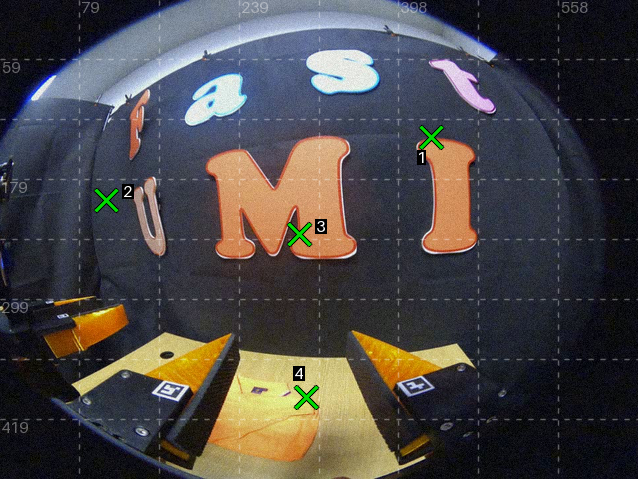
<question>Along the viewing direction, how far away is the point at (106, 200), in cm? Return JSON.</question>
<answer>{"answer_cm": 53.2}</answer>
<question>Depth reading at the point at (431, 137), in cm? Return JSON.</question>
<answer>{"answer_cm": 40.9}</answer>
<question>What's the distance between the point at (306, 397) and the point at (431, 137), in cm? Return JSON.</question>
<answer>{"answer_cm": 76.7}</answer>
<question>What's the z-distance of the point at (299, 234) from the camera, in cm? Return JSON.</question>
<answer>{"answer_cm": 48.2}</answer>
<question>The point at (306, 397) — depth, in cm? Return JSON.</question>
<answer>{"answer_cm": 39.3}</answer>
